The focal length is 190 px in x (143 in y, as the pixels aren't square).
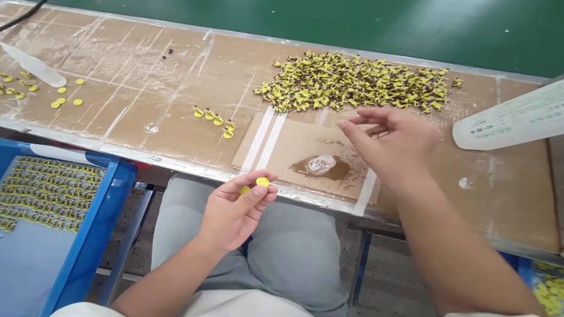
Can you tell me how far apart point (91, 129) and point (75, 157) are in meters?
0.182

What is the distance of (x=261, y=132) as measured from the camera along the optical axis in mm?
357

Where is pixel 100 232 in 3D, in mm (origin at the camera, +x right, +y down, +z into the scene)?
(-447, 242, 378)

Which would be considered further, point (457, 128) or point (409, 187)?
point (457, 128)

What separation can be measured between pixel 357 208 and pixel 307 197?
0.079 m

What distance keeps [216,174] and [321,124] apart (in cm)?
22.7

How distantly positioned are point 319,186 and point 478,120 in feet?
0.904

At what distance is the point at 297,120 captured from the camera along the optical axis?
1.262ft

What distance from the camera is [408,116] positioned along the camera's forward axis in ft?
0.885

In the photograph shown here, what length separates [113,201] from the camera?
0.432m

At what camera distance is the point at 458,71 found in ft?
1.590

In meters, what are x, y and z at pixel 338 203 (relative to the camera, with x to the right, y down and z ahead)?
(0.085, 0.096, 0.337)

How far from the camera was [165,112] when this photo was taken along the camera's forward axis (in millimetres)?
342

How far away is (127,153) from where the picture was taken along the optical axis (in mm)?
302

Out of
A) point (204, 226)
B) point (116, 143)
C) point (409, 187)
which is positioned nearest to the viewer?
point (204, 226)

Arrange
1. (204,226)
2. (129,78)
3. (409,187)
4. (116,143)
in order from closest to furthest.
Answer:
(204,226) → (409,187) → (116,143) → (129,78)

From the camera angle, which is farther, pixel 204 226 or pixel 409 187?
pixel 409 187

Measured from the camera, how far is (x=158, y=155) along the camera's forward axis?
30.9 centimetres

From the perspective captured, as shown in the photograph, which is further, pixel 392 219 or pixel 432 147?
pixel 392 219

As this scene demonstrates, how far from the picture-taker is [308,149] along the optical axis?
361mm

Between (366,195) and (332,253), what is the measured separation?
162 millimetres

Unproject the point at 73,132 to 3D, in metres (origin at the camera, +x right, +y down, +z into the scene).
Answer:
(-0.392, -0.069, 0.290)

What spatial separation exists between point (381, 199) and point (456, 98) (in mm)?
306
